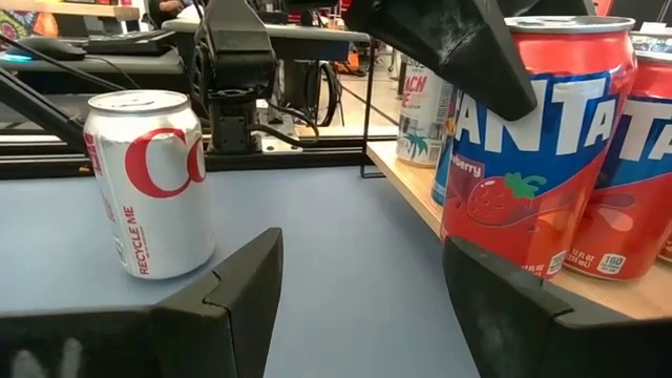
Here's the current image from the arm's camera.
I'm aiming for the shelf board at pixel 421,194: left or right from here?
Right.
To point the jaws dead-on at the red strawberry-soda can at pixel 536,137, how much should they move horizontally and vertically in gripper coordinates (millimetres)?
67 millimetres right, 29 millimetres up.
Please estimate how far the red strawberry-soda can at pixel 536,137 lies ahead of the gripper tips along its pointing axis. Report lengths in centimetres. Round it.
4 centimetres.
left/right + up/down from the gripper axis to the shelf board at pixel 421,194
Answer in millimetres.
60 millimetres right, 50 millimetres down.
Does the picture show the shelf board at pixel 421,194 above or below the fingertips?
Above.
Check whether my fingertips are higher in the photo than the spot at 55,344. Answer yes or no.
Yes.
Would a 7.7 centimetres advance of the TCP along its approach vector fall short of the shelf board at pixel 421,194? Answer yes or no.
Yes.
